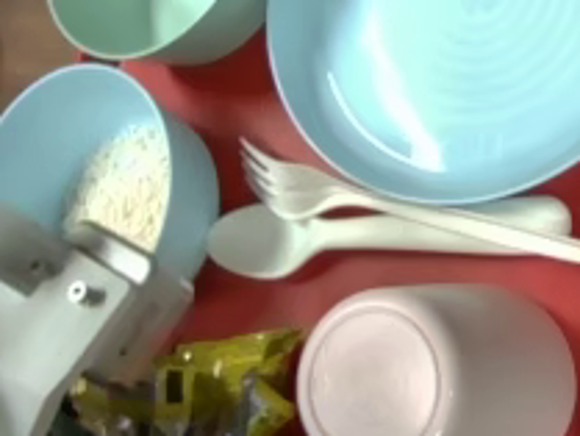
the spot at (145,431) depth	14.8 inches
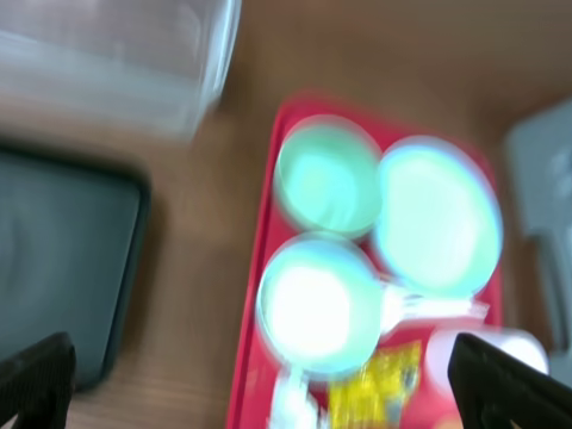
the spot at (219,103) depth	15.8 inches
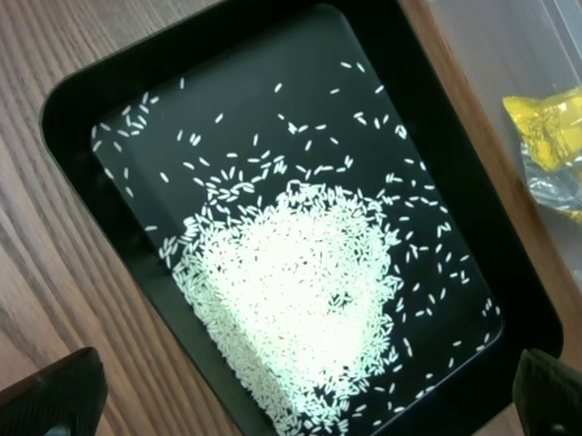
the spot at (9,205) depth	8.9 inches
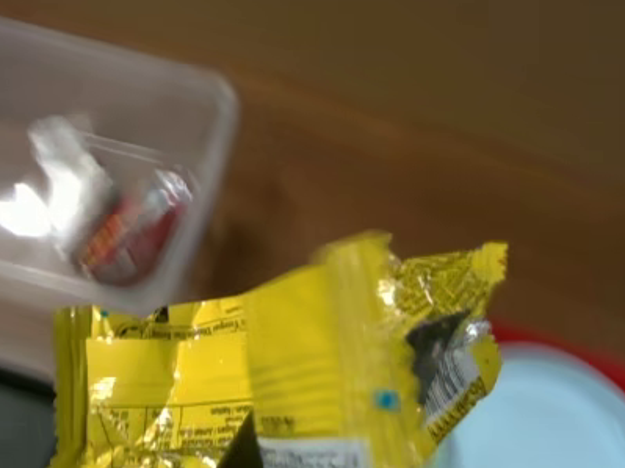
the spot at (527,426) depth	14.5 inches
